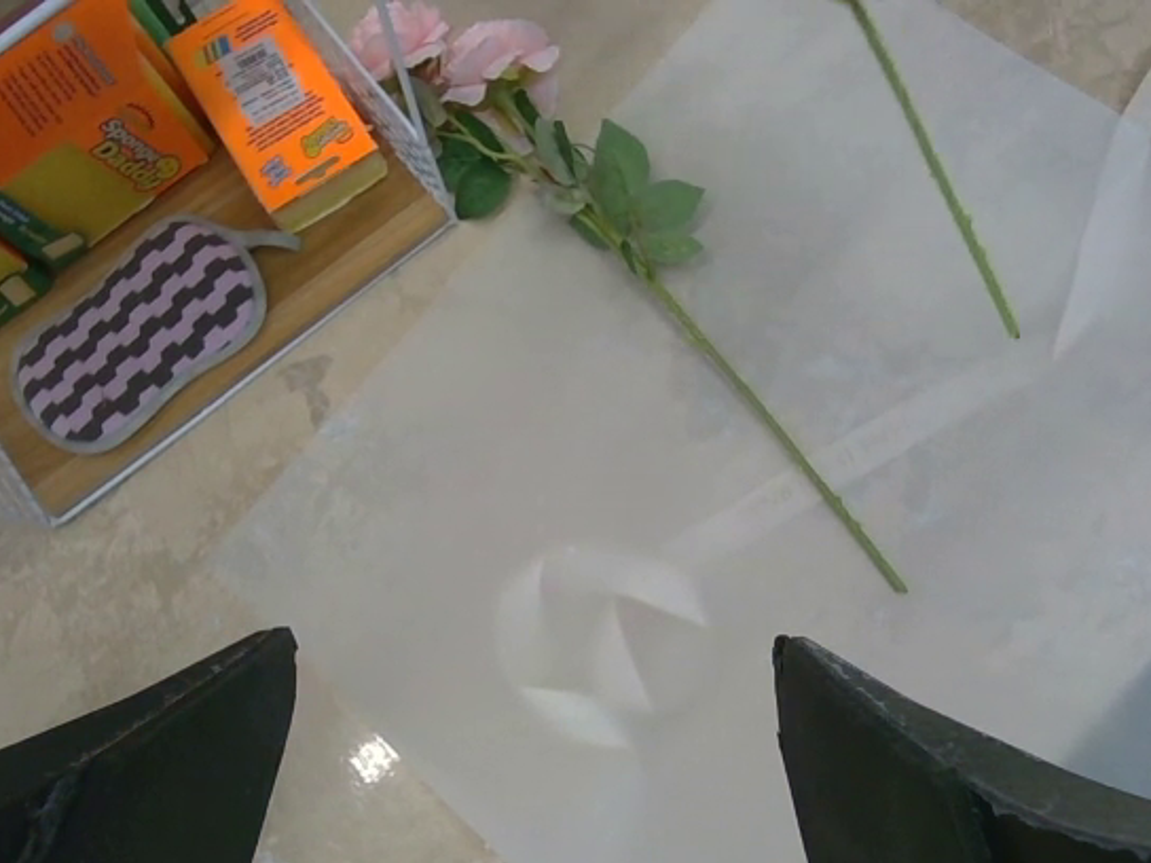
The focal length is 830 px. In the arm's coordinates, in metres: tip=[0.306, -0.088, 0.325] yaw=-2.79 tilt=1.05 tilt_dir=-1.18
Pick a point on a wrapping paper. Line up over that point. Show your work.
Wrapping paper: pixel (542, 551)
Spot straight below the gripper: (596, 673)
Offset right in the picture ≈ -0.029 m
Offset up in the picture ≈ 0.068 m
Picture right, in the arm's axes = (cos(yaw), sin(yaw)) = (cos(-2.79), sin(-2.79)) = (-0.939, -0.344)
Picture up, in the arm's axes = (-sin(yaw), cos(yaw)) = (0.344, -0.939)
Move = offset right * picture right + offset up * picture up = -0.029 * (-0.939, -0.344) + 0.068 * (0.344, -0.939) = (0.051, -0.054) m
Goal = tip + move = (0.306, -0.088) + (0.051, -0.054) = (0.357, -0.142) m
Length of the move = sqrt(0.051^2 + (-0.054)^2) = 0.074 m
Lined up already (within 0.02 m)? 0.074 >= 0.02, so no
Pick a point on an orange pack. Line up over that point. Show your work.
Orange pack: pixel (297, 138)
Spot straight below the gripper: (596, 673)
Offset right in the picture ≈ -0.160 m
Offset up in the picture ≈ 0.288 m
Picture right, in the arm's axes = (cos(yaw), sin(yaw)) = (cos(-2.79), sin(-2.79)) = (-0.939, -0.344)
Picture up, in the arm's axes = (-sin(yaw), cos(yaw)) = (0.344, -0.939)
Move = offset right * picture right + offset up * picture up = -0.160 * (-0.939, -0.344) + 0.288 * (0.344, -0.939) = (0.249, -0.215) m
Goal = tip + move = (0.306, -0.088) + (0.249, -0.215) = (0.555, -0.303) m
Length of the move = sqrt(0.249^2 + (-0.215)^2) = 0.329 m
Lined up already (within 0.02 m)? 0.329 >= 0.02, so no
